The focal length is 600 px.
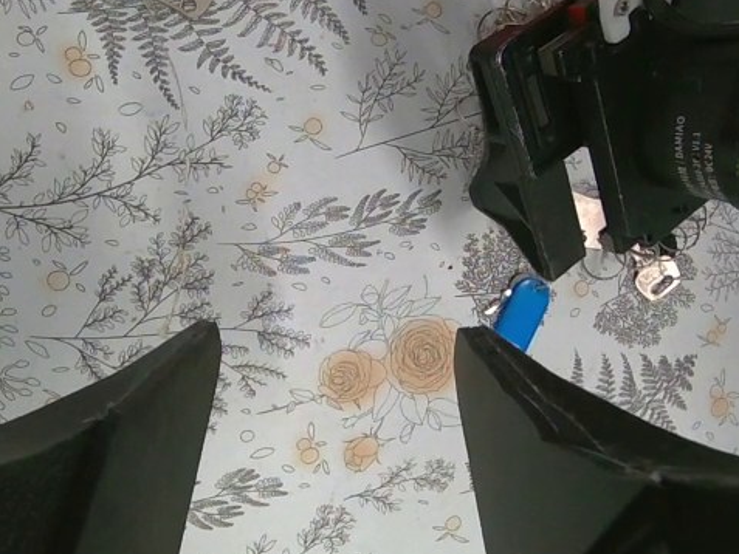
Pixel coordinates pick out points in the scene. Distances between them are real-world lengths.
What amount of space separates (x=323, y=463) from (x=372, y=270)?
3.86 inches

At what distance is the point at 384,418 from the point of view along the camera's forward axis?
12.00 inches

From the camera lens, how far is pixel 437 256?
12.18 inches

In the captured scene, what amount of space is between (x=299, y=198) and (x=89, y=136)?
0.10 metres

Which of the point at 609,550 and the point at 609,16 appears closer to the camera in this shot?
the point at 609,550

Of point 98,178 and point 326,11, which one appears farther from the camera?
point 326,11

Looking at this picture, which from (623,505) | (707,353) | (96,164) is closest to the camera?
(623,505)

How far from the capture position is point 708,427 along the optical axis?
0.37 m

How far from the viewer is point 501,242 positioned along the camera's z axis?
0.32m

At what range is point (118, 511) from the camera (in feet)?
0.28

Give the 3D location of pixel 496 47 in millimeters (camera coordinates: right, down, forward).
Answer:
(41, -74, 194)

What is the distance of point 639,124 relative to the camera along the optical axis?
203 millimetres

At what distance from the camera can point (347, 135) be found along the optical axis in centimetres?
29.3

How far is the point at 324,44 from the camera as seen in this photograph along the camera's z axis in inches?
11.32

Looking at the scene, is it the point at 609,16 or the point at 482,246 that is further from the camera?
the point at 482,246

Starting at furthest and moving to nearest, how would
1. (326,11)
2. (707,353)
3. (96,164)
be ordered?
(707,353), (326,11), (96,164)

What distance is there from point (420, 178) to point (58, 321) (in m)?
0.18

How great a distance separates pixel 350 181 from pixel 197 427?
0.604 ft

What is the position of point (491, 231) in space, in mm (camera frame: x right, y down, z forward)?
(64, -24, 318)

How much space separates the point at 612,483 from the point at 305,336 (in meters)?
0.23

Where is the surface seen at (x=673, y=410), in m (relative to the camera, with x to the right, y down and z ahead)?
(0.178, 0.078, 0.358)

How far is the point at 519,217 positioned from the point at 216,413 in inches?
6.51

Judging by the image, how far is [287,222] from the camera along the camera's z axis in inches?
11.27
